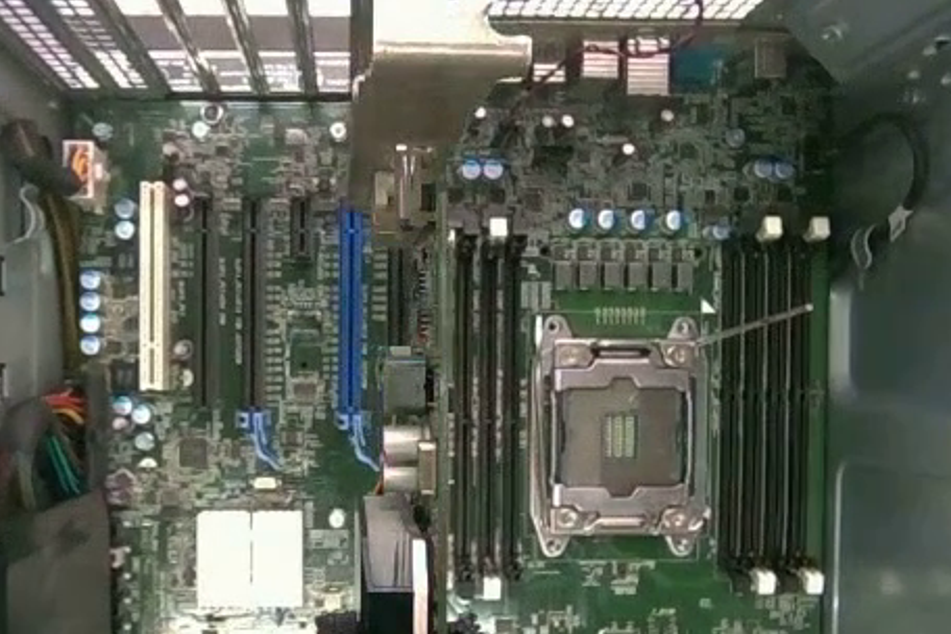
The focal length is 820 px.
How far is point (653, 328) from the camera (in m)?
0.351
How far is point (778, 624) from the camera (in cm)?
35.5
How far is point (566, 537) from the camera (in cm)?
35.2
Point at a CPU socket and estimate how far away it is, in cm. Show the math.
Pixel: (616, 401)
Edge pixels: (619, 338), (619, 534)
Apparent size = 534 - 338 = 196 px
Physical size ≈ 8.4 cm
Distance = focal length · physical size / apparent size = 820 · 8.4 / 196 = 35.1 cm
